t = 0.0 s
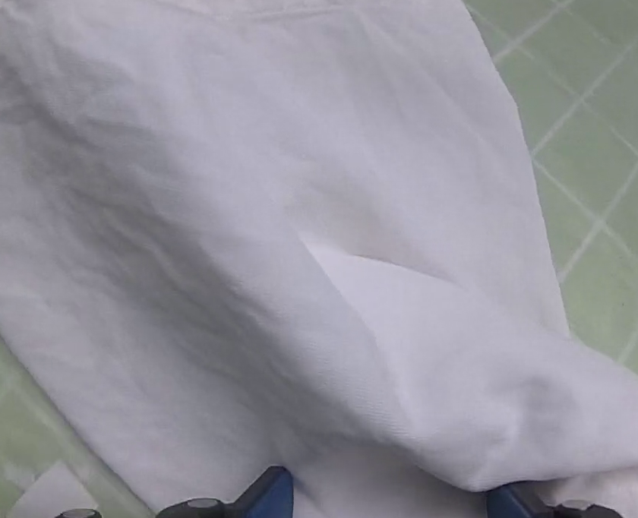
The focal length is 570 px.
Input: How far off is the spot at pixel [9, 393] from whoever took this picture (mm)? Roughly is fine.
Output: 157 mm, roughly.
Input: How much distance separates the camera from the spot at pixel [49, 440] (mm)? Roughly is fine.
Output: Depth: 154 mm.
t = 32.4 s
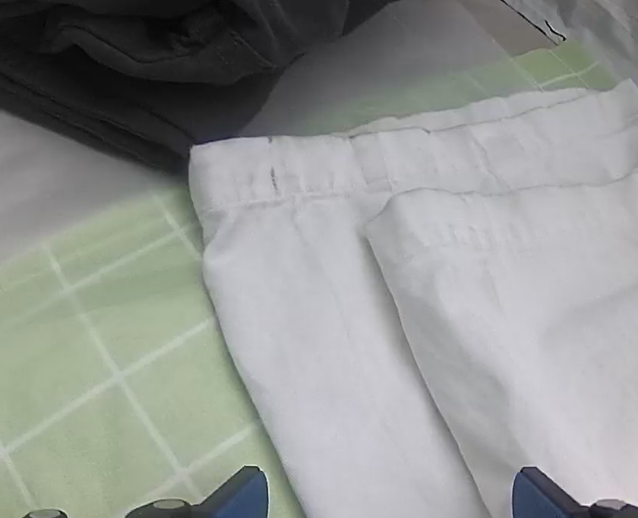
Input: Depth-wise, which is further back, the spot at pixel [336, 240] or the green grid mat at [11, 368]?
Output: The spot at pixel [336, 240] sits farther back.
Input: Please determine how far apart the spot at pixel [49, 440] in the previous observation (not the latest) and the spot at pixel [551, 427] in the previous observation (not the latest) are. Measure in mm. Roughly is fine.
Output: It's about 144 mm.
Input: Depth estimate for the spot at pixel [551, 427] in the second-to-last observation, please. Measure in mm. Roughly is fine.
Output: It's roughly 124 mm from the lens.
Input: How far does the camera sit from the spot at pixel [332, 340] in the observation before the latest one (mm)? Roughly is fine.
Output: Somewhere near 127 mm.
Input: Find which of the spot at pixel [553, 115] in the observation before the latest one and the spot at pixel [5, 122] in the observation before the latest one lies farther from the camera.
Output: Probably the spot at pixel [553, 115] in the observation before the latest one.
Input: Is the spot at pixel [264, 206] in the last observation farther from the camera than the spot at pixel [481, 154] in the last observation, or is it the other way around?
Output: The spot at pixel [481, 154] in the last observation, it's more distant.
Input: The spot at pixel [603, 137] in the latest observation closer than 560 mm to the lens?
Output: yes
